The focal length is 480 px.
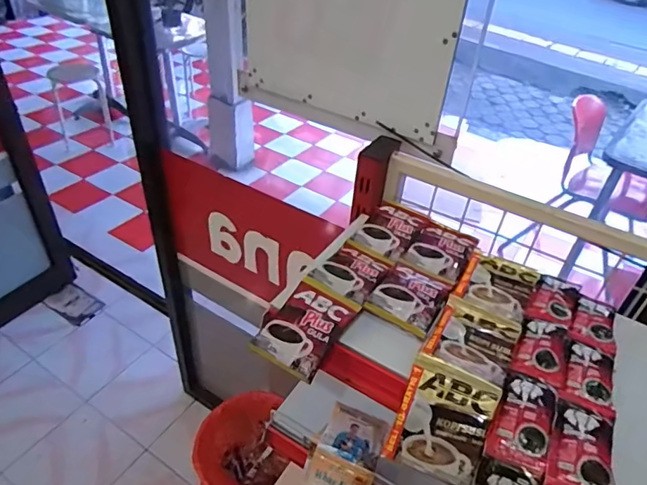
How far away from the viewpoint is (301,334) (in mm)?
510

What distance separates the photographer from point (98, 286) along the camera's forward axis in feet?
6.738

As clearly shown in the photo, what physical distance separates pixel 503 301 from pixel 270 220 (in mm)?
1185

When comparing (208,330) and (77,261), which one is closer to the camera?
(208,330)

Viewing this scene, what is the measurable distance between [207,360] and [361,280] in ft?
3.853

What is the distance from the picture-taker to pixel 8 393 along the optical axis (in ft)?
5.737

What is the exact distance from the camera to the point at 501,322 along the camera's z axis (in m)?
0.545

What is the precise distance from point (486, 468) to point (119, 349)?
1729 mm

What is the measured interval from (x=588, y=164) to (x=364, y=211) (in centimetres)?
222.0

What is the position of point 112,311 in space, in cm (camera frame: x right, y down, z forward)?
(-90.5, 29.5, 206.0)

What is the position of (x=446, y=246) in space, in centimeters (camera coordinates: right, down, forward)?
(16.5, 0.5, 64.0)

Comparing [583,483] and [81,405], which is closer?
[583,483]

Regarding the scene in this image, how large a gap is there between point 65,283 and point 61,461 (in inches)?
33.06

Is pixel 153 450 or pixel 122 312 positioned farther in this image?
pixel 122 312

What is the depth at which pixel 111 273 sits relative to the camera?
209.8cm

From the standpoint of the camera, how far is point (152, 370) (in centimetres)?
184.0

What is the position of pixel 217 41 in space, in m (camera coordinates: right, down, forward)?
(-0.581, -1.102, 2.631)

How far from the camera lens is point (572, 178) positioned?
95.92 inches

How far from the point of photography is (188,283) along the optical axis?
4.890ft

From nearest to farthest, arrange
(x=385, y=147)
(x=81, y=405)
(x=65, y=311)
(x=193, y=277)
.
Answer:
1. (x=385, y=147)
2. (x=193, y=277)
3. (x=81, y=405)
4. (x=65, y=311)

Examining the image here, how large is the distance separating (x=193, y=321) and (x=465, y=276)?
1.150m

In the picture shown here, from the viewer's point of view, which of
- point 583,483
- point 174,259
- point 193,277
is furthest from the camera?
point 193,277

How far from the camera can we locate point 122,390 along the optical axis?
1785 millimetres
